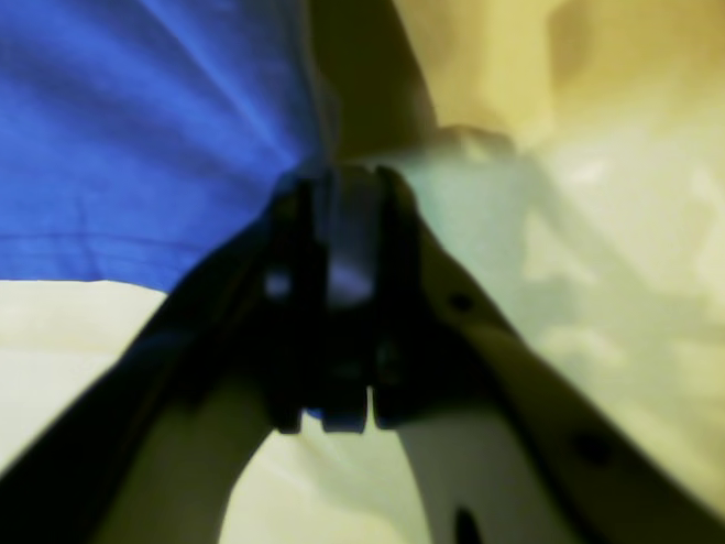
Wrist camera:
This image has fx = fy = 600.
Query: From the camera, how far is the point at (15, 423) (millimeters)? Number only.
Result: 224
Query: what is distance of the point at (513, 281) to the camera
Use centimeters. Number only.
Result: 17.2
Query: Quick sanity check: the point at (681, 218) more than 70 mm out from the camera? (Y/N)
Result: Y
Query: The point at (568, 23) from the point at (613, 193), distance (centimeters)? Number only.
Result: 4.4
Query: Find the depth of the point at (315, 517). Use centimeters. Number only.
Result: 21.5
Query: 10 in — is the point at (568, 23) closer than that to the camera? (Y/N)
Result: Y
